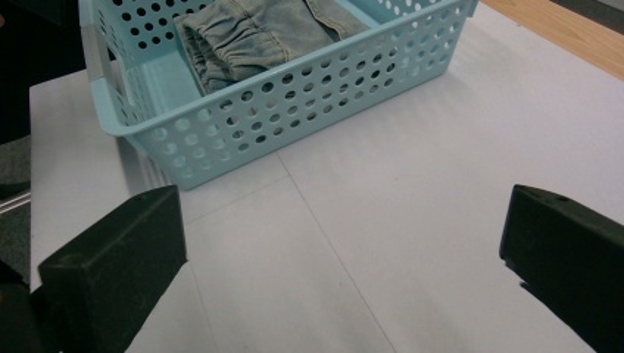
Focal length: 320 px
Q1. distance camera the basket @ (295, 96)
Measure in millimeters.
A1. Roughly 231mm.

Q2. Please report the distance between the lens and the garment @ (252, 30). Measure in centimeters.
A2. Roughly 28cm.

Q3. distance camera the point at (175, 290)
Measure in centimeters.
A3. Roughly 21cm.

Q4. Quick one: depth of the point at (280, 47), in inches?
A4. Roughly 10in.

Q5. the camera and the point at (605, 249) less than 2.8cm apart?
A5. No.

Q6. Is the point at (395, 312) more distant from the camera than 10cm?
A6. Yes.

